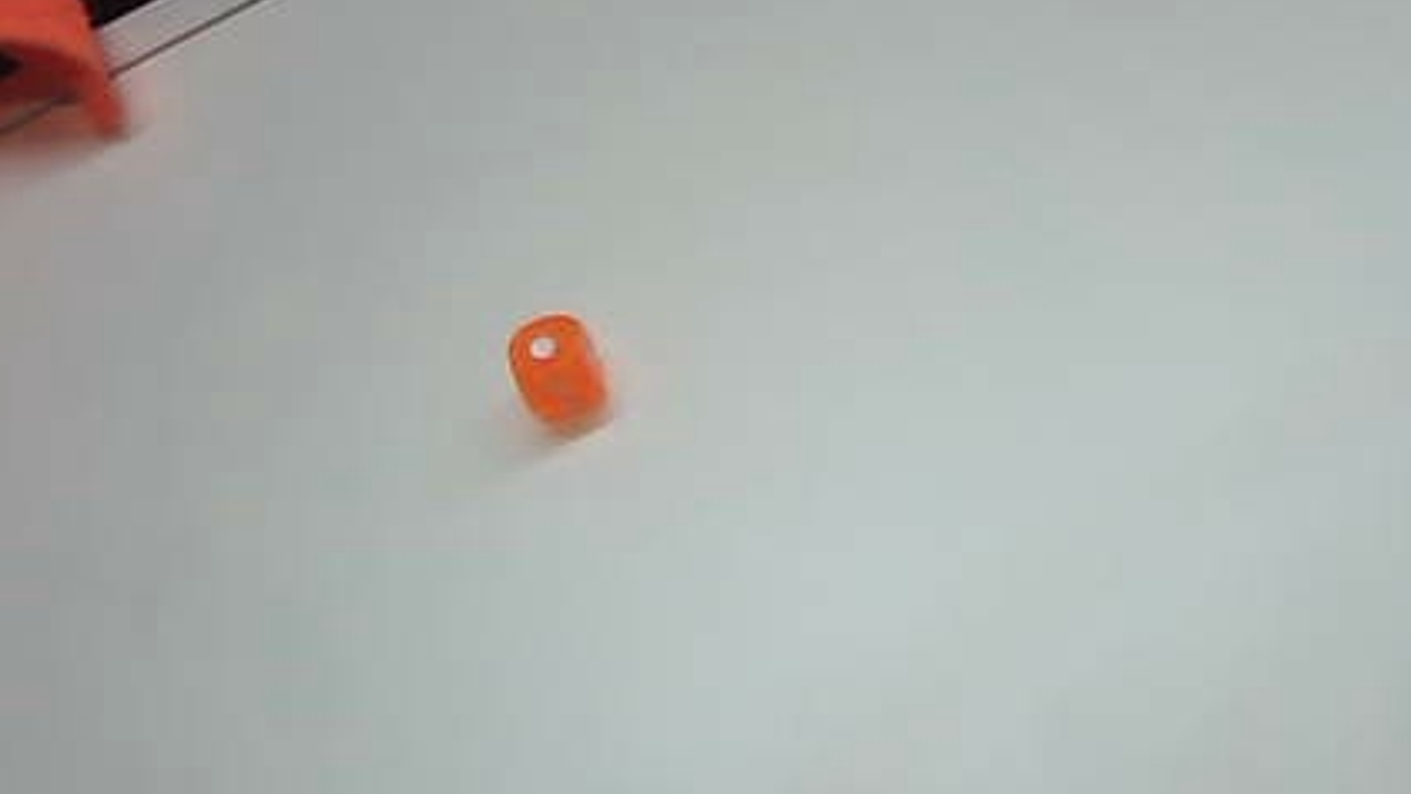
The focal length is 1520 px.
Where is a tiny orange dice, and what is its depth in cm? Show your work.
Location: (558, 373)
Endpoints: (536, 318), (580, 427)
Span in pixels = √((580 − 536)² + (427 − 318)²) = 118 px
Physical span ≈ 1.8 cm
Depth = focal length × physical span / span in pixels = 1520 × 1.8 / 118 = 23.2 cm
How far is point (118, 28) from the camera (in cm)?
30.4
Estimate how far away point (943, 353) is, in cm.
22.9
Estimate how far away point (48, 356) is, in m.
0.27
